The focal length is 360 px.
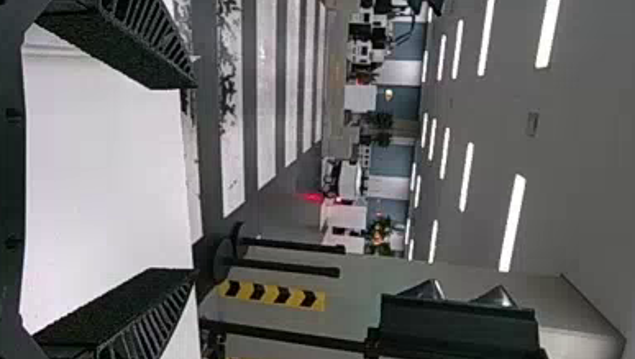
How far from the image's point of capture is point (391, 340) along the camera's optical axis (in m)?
1.690

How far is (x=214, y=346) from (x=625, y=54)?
11.577 feet

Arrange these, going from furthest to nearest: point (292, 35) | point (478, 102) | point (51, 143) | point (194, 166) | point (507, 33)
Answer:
point (478, 102)
point (507, 33)
point (292, 35)
point (194, 166)
point (51, 143)

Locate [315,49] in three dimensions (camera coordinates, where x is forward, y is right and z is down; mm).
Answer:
(5409, -22, -1979)

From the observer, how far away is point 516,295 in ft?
8.625

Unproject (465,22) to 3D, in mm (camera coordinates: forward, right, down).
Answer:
(7451, 3140, -3354)

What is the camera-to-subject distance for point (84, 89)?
43.2 centimetres

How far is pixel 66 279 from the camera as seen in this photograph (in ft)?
1.406

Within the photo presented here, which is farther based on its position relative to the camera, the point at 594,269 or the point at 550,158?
the point at 550,158

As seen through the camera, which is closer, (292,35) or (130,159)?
(130,159)

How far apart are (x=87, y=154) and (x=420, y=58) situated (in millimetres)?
10955

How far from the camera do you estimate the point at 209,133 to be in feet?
7.674

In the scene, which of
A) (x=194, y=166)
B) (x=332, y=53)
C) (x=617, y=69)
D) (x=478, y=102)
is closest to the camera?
(x=194, y=166)

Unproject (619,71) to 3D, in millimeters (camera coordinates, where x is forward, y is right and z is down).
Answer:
(2437, 2121, -763)

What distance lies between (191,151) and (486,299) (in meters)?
1.825

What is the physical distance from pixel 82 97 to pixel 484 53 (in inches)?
256.02

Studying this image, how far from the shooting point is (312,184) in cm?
612.9

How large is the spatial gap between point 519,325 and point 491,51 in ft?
16.630

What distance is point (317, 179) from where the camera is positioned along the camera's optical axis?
21.628 ft

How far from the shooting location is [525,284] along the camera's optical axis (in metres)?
2.788

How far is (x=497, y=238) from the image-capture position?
453.9 cm

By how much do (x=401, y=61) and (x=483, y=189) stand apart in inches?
244.05

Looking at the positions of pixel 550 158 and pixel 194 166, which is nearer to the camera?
pixel 194 166
